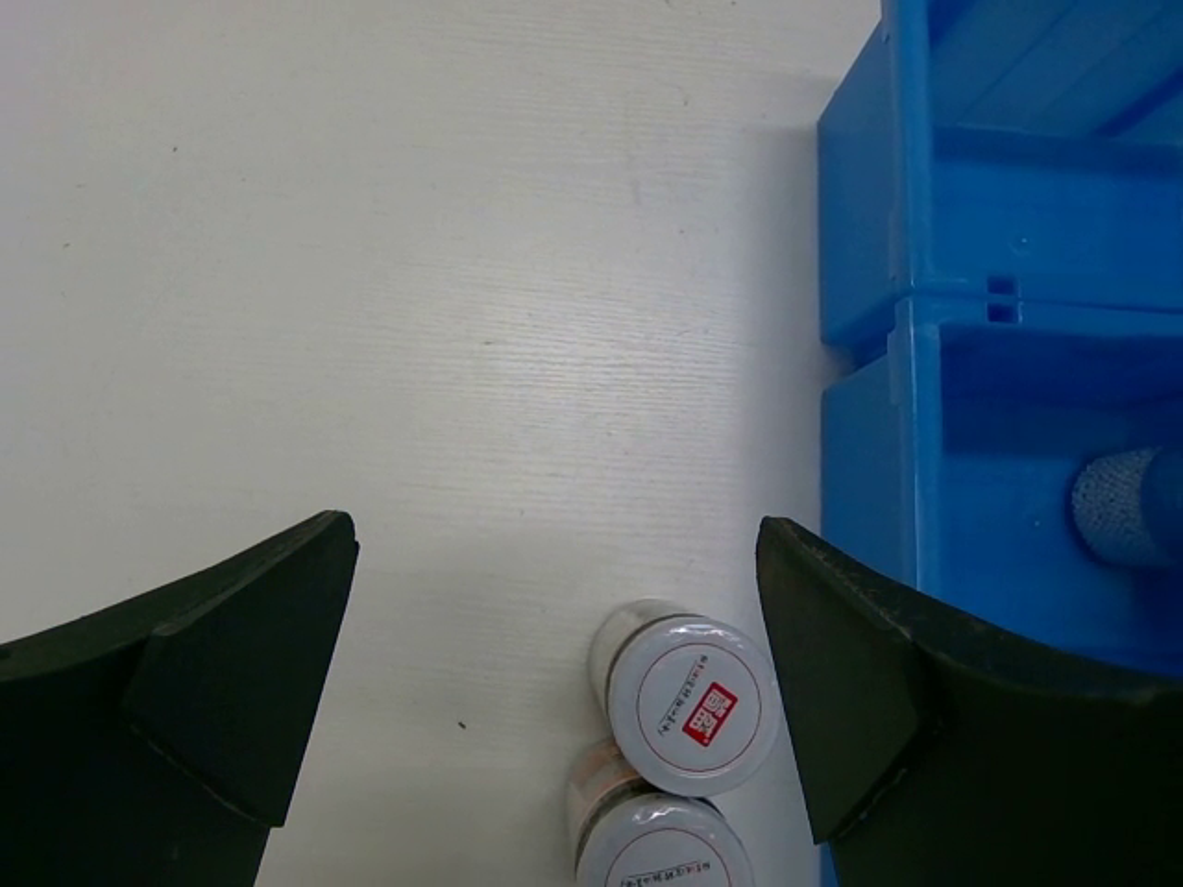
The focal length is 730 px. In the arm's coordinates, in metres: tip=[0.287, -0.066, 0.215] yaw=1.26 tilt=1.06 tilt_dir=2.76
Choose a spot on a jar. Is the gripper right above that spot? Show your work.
Jar: pixel (688, 693)
Spot straight below the gripper: (523, 557)
Error right in the image ≈ 0.055 m
Error up in the image ≈ -0.050 m
Image right, in the arm's axes = (cos(yaw), sin(yaw)) = (cos(1.26), sin(1.26)) = (0.306, 0.952)
Image up, in the arm's axes = (-sin(yaw), cos(yaw)) = (-0.952, 0.306)
Move = error right × image right + error up × image up = 0.055 × (0.306, 0.952) + (-0.050) × (-0.952, 0.306) = (0.064, 0.037) m
New position = tip + move = (0.287, -0.066) + (0.064, 0.037) = (0.351, -0.029) m
Length of the move = √(0.064² + 0.037²) = 0.074 m
Lined up (within 0.02 m)? 0.074 ≥ 0.02, so no
